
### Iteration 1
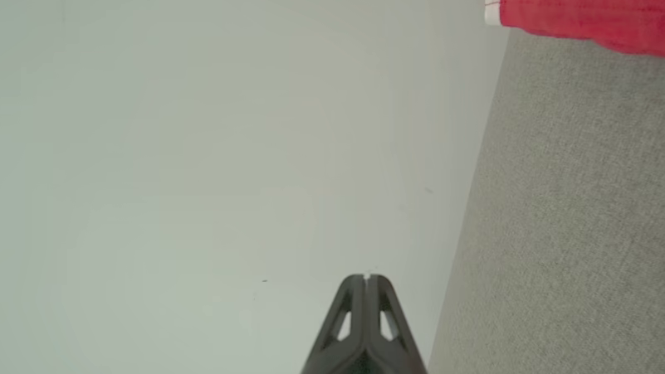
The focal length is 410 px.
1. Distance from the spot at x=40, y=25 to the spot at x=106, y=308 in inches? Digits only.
11.8
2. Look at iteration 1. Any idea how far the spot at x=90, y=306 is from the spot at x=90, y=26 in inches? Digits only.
11.6

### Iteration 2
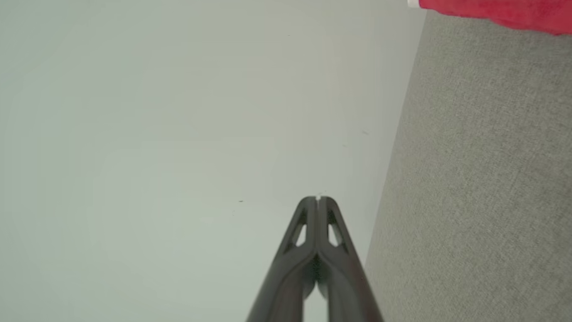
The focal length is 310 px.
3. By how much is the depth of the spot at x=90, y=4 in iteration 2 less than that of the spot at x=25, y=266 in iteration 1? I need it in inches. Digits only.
2.6
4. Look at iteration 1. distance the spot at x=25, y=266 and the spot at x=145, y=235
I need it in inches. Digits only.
6.1
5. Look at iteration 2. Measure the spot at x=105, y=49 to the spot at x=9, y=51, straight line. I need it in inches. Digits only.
5.7
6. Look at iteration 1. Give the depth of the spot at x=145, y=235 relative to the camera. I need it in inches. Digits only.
17.6
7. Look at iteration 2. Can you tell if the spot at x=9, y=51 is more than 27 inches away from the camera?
no
